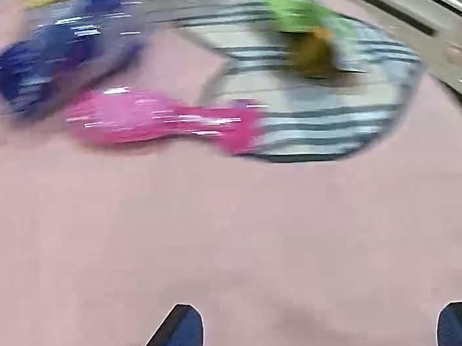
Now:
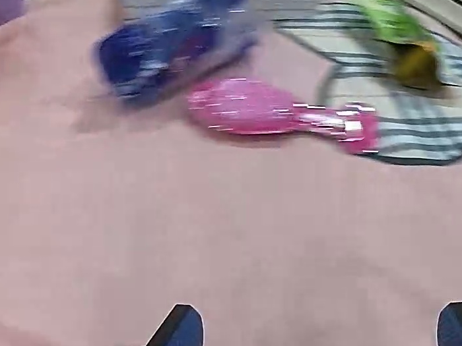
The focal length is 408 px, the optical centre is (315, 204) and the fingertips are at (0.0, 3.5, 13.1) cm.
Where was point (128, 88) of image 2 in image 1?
[20, 104]
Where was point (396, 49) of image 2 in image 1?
[293, 39]
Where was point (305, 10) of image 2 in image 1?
[209, 7]
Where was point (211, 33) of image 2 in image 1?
[89, 42]
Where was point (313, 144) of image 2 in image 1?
[192, 147]
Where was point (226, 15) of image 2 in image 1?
[104, 22]
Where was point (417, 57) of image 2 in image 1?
[314, 44]
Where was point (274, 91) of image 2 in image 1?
[153, 95]
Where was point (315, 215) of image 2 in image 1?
[178, 223]
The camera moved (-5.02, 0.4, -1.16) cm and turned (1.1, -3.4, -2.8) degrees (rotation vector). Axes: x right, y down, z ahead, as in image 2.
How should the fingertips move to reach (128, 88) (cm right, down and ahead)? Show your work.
In image 1: (20, 104)
Lens distortion: too large to triangulate
Depth ≈ 20.1 cm
Right of the camera ≈ -10.3 cm
Down from the camera ≈ -6.4 cm
From the fingertips = (right, down, depth) - fingertips = (-10.3, -6.4, 20.1) - (0.0, 3.5, 13.1) = (-10.3, -9.9, 7.0) cm
Between the fingers? no
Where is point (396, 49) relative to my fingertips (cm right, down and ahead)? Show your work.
In image 1: (293, 39)
Lens distortion: too large to triangulate
Depth ≈ 26.0 cm
Right of the camera ≈ 5.5 cm
Down from the camera ≈ -10.5 cm
From the fingertips = (right, down, depth) - fingertips = (5.5, -10.5, 26.0) - (0.0, 3.5, 13.1) = (5.5, -14.0, 12.9) cm
Between the fingers? no
